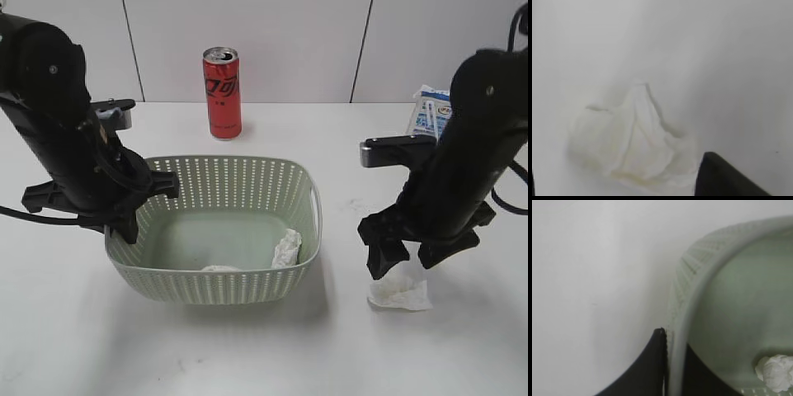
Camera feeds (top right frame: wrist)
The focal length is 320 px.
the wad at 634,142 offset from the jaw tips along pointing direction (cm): 4.4
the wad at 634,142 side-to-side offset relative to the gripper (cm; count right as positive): 1.1
